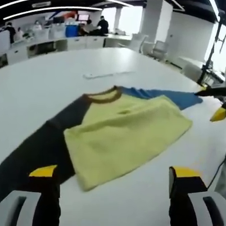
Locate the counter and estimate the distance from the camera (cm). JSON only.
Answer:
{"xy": [12, 98], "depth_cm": 31.9}

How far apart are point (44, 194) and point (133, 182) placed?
169 mm

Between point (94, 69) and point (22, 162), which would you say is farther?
point (94, 69)

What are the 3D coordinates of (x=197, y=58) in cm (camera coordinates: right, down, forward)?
(316.2, -210.9, 332.2)

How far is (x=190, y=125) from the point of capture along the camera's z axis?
326 millimetres

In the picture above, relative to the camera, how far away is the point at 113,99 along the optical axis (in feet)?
1.23

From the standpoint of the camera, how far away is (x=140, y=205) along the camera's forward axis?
0.15 metres

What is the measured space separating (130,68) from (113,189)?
0.61 metres

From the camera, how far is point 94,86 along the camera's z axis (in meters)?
0.43

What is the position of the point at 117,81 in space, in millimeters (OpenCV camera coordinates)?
(18, -133, 486)

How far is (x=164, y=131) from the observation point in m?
0.29

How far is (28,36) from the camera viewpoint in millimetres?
3041

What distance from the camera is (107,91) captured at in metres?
0.41

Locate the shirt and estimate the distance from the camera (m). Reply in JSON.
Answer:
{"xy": [119, 131], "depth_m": 0.262}

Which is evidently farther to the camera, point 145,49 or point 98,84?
point 145,49

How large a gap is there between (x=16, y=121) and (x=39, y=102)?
0.314 feet

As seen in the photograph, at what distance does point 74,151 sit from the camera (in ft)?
0.65

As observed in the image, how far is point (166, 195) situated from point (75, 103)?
12.71 inches
